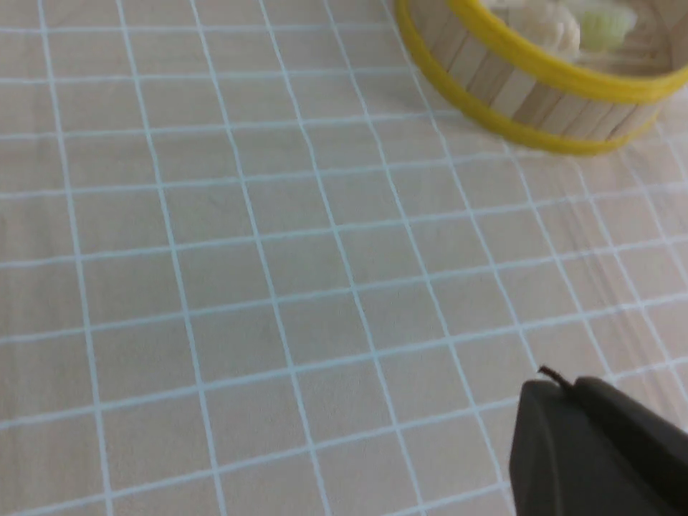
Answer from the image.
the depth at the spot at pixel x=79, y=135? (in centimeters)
About 36.0 cm.
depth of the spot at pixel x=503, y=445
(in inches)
About 13.9 in from the camera.
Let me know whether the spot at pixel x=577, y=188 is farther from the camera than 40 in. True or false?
False
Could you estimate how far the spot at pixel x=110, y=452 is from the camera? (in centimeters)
Its depth is about 28.8 cm.
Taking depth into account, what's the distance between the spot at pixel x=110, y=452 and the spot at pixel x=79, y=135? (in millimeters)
Just about 178 mm.
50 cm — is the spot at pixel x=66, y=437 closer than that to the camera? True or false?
True
